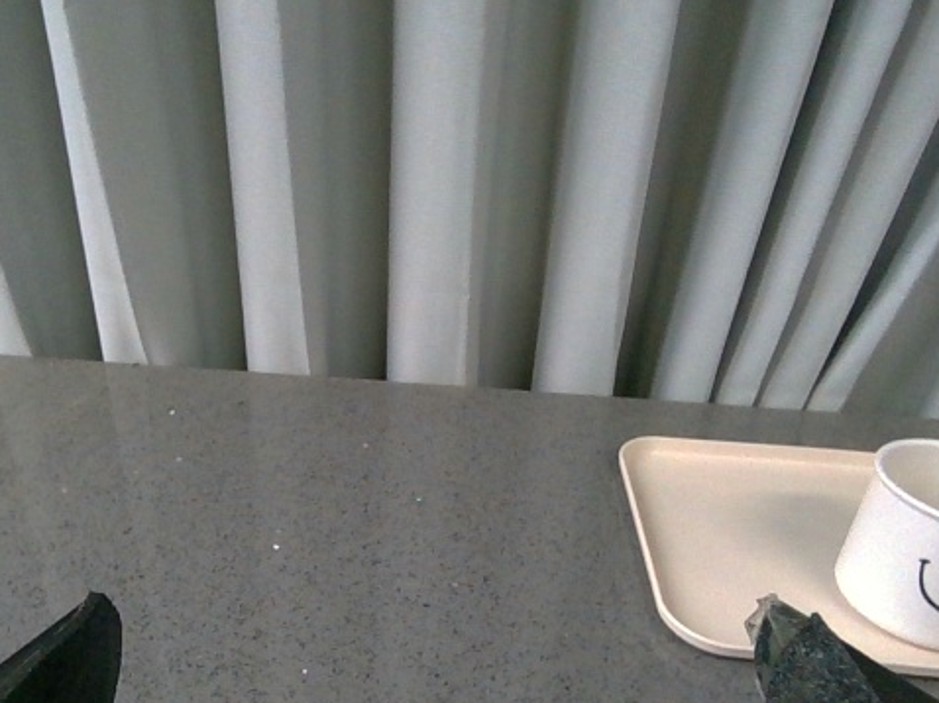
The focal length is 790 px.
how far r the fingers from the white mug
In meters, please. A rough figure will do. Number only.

0.41

